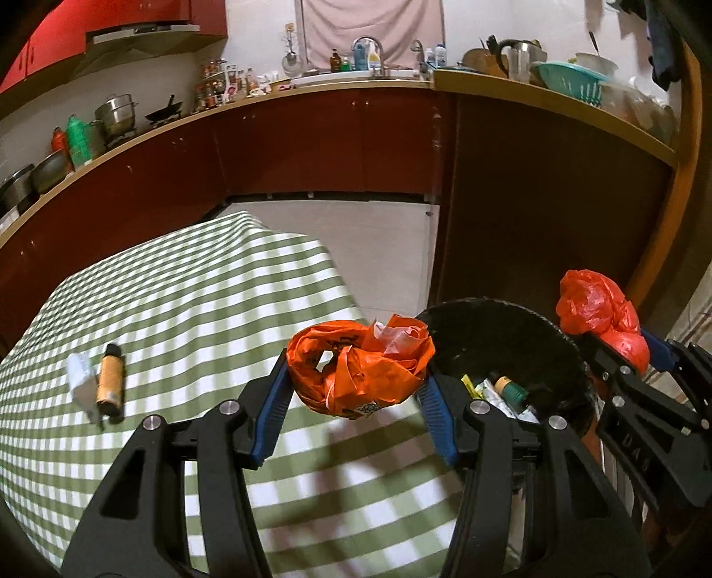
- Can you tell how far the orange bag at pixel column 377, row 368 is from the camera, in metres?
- Maybe 0.094 m.
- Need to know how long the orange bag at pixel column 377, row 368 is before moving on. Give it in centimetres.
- Around 5.3 cm long.
